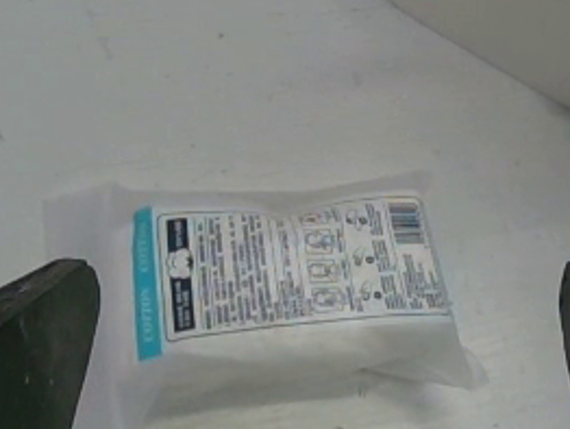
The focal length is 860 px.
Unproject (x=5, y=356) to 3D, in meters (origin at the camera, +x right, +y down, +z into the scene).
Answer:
(-0.037, 0.019, 0.118)

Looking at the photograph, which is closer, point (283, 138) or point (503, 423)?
point (503, 423)

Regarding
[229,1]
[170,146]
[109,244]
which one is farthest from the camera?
[229,1]

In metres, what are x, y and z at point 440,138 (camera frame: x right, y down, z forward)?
(0.076, -0.037, 0.413)

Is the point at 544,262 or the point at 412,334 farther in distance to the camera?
the point at 544,262

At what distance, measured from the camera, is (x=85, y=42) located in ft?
1.32

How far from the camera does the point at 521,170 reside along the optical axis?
0.41 metres

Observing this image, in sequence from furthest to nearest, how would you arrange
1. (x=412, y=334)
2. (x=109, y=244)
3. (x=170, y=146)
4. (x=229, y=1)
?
(x=229, y=1)
(x=170, y=146)
(x=109, y=244)
(x=412, y=334)

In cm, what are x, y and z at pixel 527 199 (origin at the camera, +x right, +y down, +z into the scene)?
(11.8, -0.7, 40.7)

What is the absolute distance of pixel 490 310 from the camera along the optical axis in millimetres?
382

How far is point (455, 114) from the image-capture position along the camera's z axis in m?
0.42

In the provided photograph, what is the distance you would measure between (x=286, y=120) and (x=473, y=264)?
110 millimetres

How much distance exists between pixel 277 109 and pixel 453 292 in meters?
0.12

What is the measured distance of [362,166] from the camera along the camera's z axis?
15.76 inches

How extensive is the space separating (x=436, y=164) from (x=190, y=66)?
0.413ft

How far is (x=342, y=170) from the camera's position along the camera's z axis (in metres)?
0.40

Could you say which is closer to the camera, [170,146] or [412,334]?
[412,334]

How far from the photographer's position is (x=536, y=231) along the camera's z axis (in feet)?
1.31

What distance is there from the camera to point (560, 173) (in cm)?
41.5

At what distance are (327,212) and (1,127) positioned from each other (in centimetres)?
15.1

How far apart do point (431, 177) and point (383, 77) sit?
57mm

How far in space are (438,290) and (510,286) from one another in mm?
68

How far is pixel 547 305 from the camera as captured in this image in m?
0.39
